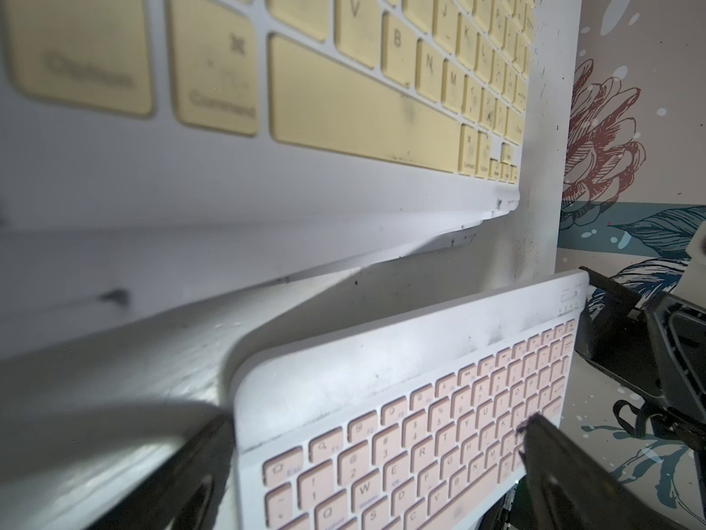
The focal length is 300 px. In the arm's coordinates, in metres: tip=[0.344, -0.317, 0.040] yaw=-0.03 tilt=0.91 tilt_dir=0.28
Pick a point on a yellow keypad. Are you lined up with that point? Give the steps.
Yellow keypad: pixel (58, 58)
Going straight down, the gripper lands at: (312, 387)
Offset right in the picture: about -0.056 m
Offset up in the picture: about 0.086 m
Picture right, in the arm's axes = (cos(yaw), sin(yaw)) = (cos(-0.03), sin(-0.03)) = (1.000, -0.030)
Picture up, in the arm's axes = (-sin(yaw), cos(yaw)) = (0.030, 1.000)
Move = offset right * picture right + offset up * picture up = -0.056 * (1.000, -0.030) + 0.086 * (0.030, 1.000) = (-0.053, 0.088) m
Target = tip + move = (0.344, -0.317) + (-0.053, 0.088) = (0.291, -0.229) m
Distance to move = sqrt((-0.053)^2 + 0.088^2) = 0.103 m
Lined up (within 0.02 m)? 0.103 >= 0.02, so no
